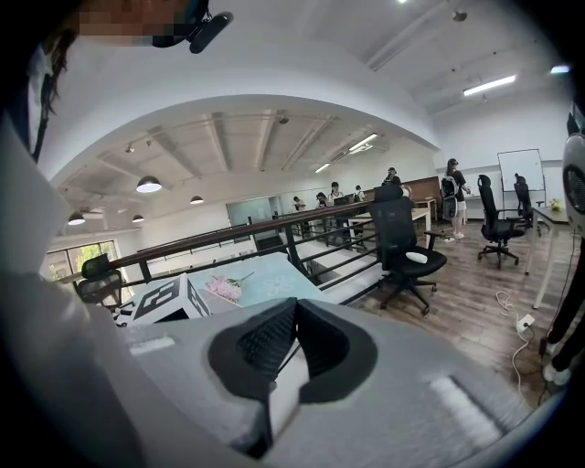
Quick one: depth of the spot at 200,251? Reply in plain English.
In this image, the depth of the spot at 200,251 is roughly 471.4 centimeters.
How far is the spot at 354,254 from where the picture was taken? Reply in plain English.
The estimated depth of the spot at 354,254 from the camera is 244.0 centimeters.
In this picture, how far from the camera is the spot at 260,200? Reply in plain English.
Seen from the camera, the spot at 260,200 lies at a depth of 571.8 centimeters.
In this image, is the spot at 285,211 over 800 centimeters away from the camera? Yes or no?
No
